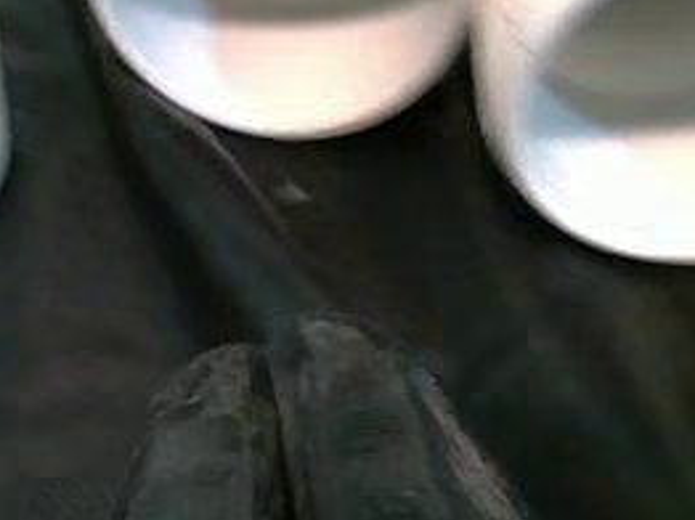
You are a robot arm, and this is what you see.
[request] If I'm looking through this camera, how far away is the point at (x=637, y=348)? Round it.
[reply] 15cm
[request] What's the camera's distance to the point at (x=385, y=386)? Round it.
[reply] 7cm
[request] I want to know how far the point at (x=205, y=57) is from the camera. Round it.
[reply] 18cm
